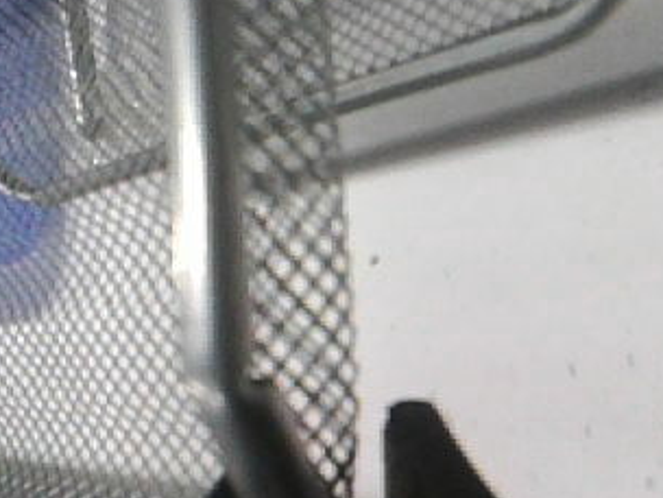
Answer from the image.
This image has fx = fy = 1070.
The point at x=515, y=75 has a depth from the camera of 213 millimeters.
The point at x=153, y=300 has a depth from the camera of 222 millimeters.
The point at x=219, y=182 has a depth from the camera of 87 millimeters.
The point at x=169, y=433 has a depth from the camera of 214 millimeters.
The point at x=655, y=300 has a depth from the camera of 192 millimeters.
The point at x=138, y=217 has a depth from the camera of 226 millimeters.
